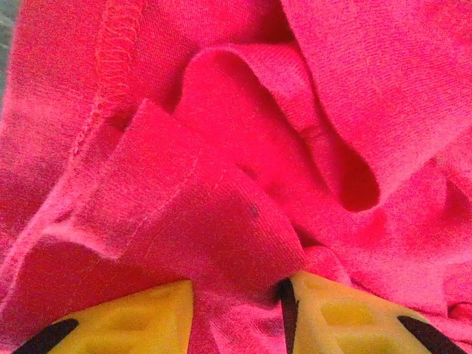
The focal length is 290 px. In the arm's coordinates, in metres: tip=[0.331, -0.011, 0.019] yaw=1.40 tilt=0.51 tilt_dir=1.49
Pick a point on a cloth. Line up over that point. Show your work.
Cloth: pixel (226, 145)
Spot straight below the gripper: (236, 285)
Gap right in the image ≈ 0.000 m
Gap up in the image ≈ 0.046 m
Image right, in the arm's axes = (cos(yaw), sin(yaw)) = (cos(1.40), sin(1.40)) = (0.170, 0.985)
Image up, in the arm's axes = (-sin(yaw), cos(yaw)) = (-0.985, 0.170)
Move = gap right × image right + gap up × image up = 0.000 × (0.170, 0.985) + 0.046 × (-0.985, 0.170) = (-0.045, 0.008) m
New position = tip + move = (0.331, -0.011) + (-0.045, 0.008) = (0.286, -0.003) m
Length of the move = √((-0.045)² + 0.008²) = 0.046 m
Already lined up (within 0.02 m)? 0.046 ≥ 0.02, so no
